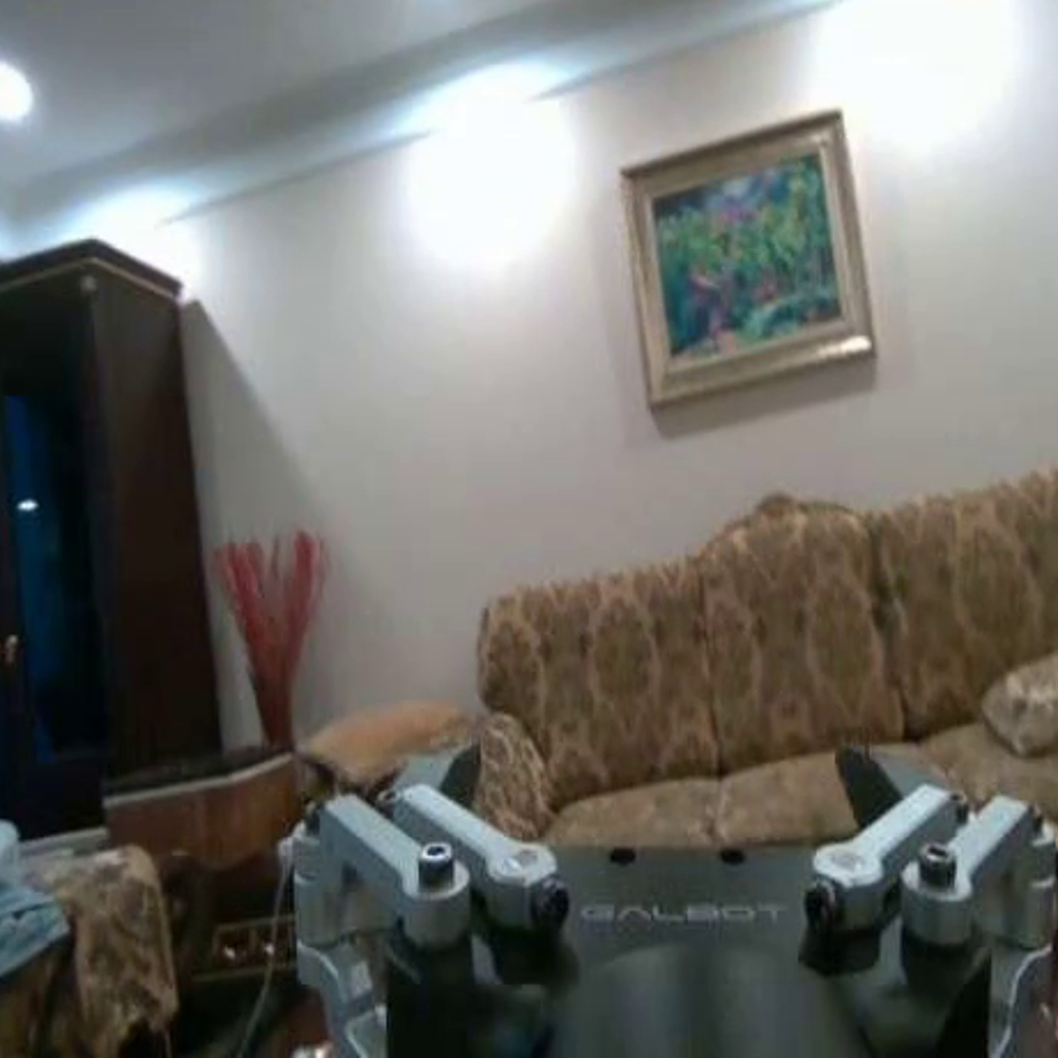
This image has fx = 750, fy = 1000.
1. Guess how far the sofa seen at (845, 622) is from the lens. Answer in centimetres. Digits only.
223.1
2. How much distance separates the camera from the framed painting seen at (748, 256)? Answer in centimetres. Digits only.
264.1
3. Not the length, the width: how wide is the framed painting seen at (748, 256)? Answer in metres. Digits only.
0.785
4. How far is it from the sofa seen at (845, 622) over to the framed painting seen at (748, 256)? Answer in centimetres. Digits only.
103.9
